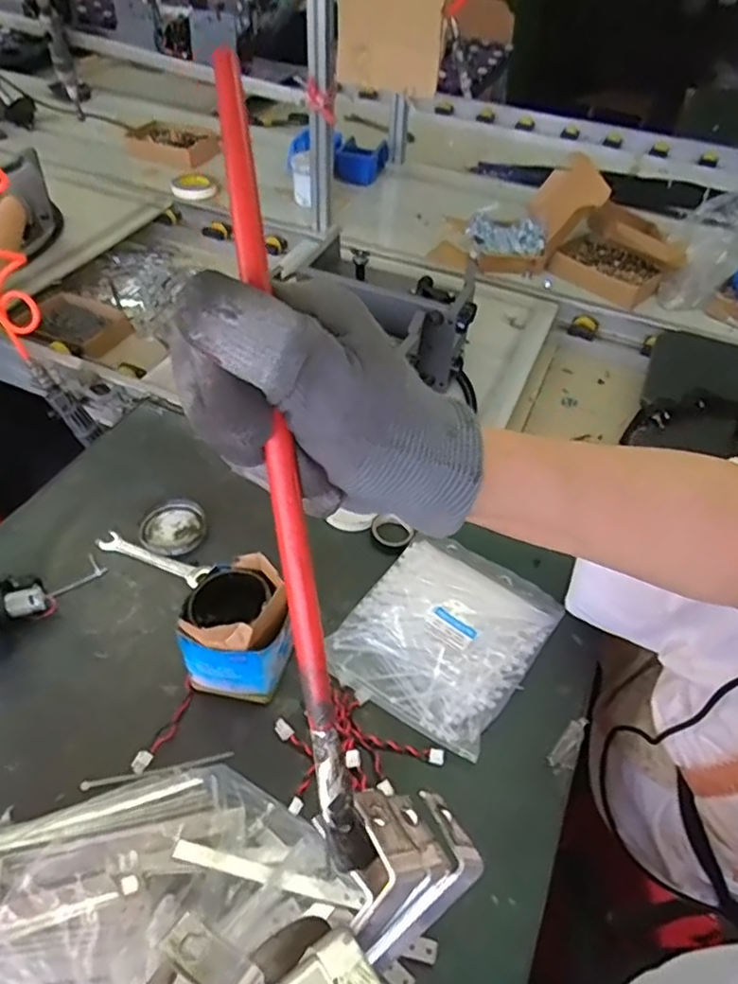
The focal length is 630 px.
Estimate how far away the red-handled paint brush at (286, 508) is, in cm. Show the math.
Edge pixels: (213, 56), (353, 871)
Real size across the view: about 27.0 cm
Size in pixels = sqrt((353 - 213)^2 + (871 - 56)^2) = 827 px
Depth = focal length * real size / size in pixels = 630 * 27.0 / 827 = 20.6 cm
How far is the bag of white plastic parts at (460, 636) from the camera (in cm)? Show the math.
Edge pixels: (364, 596), (519, 687)
Real size across the view: about 21.3 cm
Size in pixels = sqrt((519 - 364)^2 + (687 - 596)^2) = 180 px
Depth = focal length * real size / size in pixels = 630 * 21.3 / 180 = 74.5 cm
